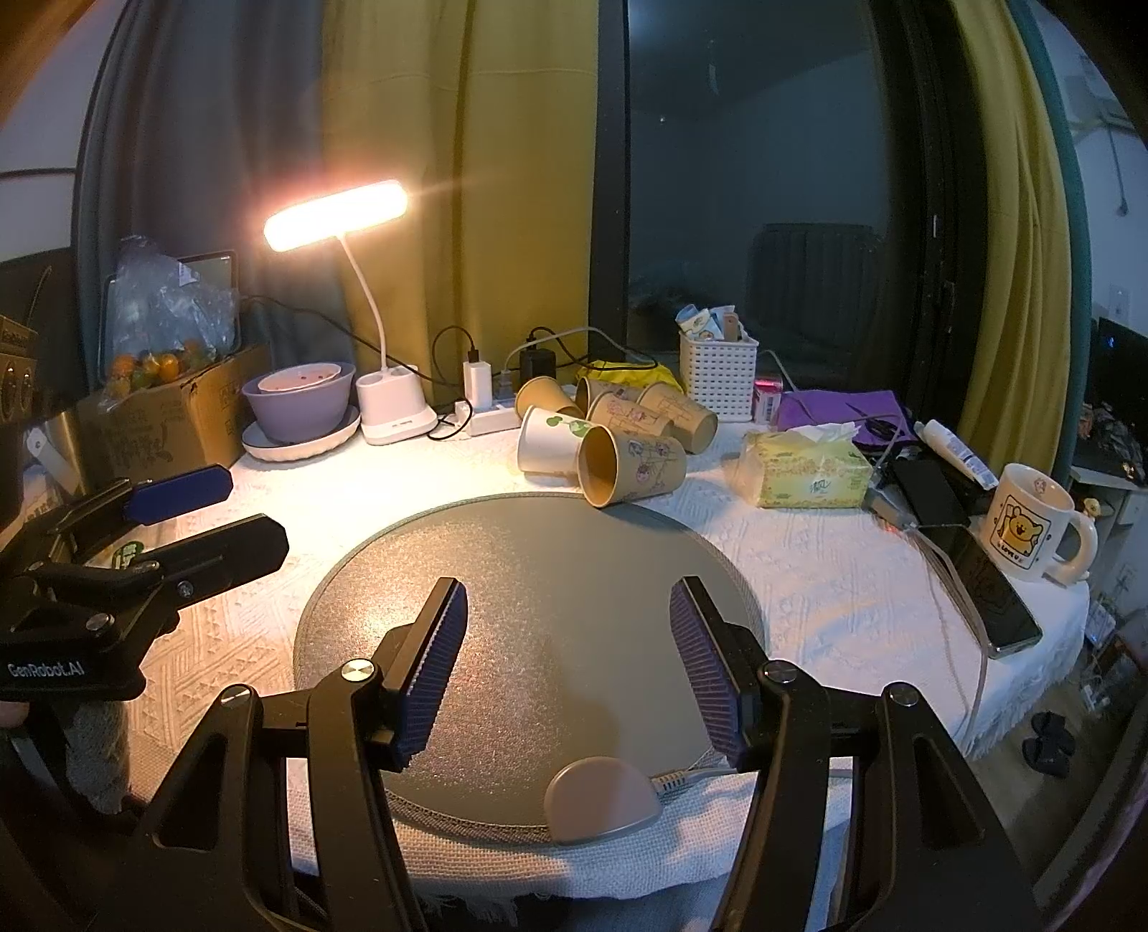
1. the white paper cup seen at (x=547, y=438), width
6.0 centimeters.
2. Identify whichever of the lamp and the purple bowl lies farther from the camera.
The lamp.
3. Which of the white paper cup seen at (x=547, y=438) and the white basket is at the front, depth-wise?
The white paper cup.
